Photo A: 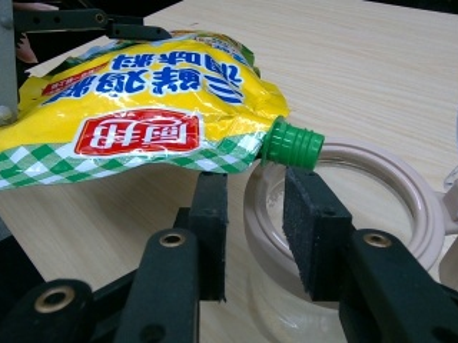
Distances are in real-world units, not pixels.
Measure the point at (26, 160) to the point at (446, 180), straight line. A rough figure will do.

about 16 centimetres

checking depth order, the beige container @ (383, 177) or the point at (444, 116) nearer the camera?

the beige container @ (383, 177)

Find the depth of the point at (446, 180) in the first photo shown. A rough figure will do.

about 13 centimetres

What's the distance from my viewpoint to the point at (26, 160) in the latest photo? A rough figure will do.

about 10 centimetres

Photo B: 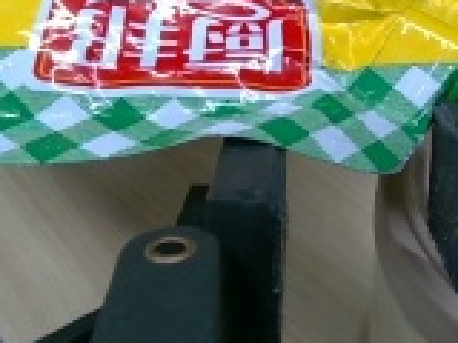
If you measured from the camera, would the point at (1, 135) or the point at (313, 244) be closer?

the point at (1, 135)

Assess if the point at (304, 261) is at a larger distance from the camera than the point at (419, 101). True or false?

true

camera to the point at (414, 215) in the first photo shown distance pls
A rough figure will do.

about 13 centimetres

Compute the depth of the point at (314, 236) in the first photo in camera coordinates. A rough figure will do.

about 8 centimetres

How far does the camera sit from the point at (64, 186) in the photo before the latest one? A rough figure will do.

about 28 centimetres

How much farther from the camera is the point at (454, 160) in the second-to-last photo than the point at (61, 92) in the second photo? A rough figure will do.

16 centimetres

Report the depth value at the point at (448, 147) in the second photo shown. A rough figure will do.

about 9 centimetres

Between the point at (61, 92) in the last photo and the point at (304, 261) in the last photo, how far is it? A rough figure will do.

about 14 centimetres

